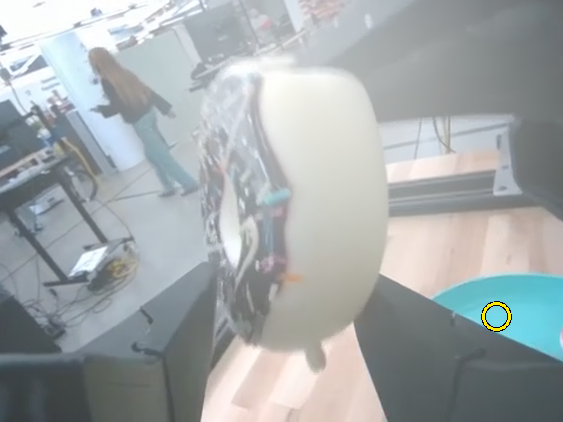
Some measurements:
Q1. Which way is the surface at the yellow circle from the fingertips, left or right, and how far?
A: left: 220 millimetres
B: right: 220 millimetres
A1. B

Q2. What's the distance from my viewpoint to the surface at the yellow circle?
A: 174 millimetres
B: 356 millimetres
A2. B

